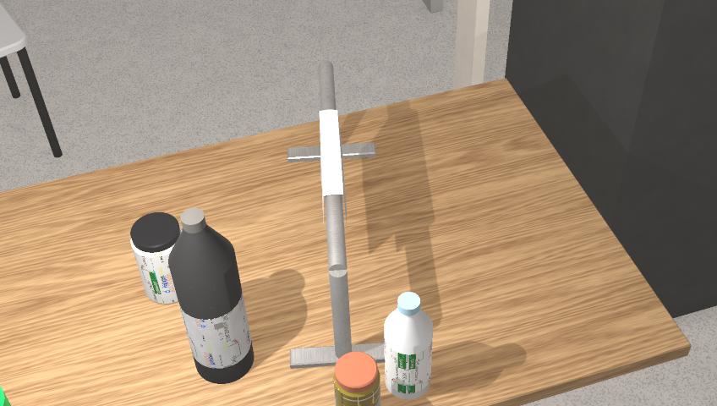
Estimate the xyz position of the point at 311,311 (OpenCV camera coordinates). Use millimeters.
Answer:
(-73, 170, 1457)

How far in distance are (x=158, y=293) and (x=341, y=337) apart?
0.312 m

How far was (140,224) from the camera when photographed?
141.0 cm

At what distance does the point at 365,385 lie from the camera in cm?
121.4

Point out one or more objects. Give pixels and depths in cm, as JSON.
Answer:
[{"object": "bottle", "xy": [210, 300], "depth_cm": 123.1}]

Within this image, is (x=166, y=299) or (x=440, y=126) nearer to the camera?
(x=166, y=299)

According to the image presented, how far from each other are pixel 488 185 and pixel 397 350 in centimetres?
47.6

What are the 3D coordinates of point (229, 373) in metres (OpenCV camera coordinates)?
(-0.187, 0.247, 1.353)

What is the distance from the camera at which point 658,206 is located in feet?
7.034

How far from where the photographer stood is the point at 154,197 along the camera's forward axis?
1644 mm

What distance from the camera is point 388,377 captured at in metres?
1.330

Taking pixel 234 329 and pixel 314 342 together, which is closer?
pixel 234 329

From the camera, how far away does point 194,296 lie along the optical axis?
1224 mm

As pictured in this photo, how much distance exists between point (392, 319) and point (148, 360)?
39.8 cm

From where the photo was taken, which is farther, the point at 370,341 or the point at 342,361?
the point at 370,341

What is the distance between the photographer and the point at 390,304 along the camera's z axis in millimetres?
1462

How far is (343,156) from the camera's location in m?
1.693

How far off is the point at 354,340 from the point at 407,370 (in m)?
0.148
